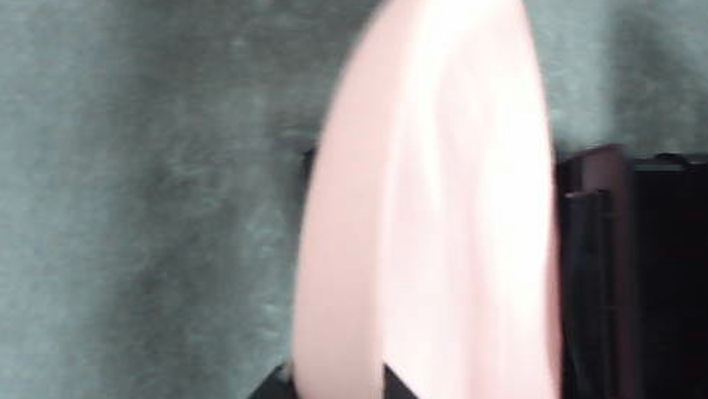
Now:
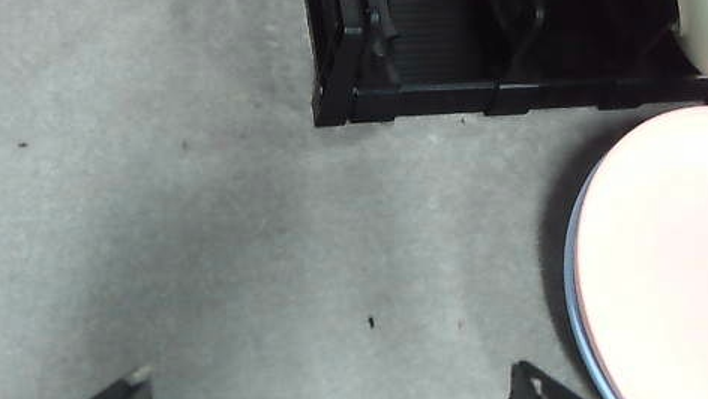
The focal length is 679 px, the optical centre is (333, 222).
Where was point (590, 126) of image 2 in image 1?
out of view
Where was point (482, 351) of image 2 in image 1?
out of view
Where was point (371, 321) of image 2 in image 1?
out of view
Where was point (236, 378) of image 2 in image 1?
out of view
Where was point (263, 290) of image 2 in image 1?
out of view
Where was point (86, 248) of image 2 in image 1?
out of view
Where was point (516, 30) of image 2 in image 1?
out of view
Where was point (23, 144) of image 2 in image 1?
out of view
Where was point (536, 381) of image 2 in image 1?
on the gripper
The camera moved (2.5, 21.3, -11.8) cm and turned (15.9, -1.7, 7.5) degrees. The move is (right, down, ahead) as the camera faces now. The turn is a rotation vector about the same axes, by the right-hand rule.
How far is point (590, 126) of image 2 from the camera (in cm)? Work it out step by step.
Same point in image 1: out of view, so can't triangulate
Depth by eye: about 37.9 cm
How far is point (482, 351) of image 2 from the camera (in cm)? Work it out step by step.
Same point in image 1: out of view, so can't triangulate
Depth by eye: about 32.3 cm
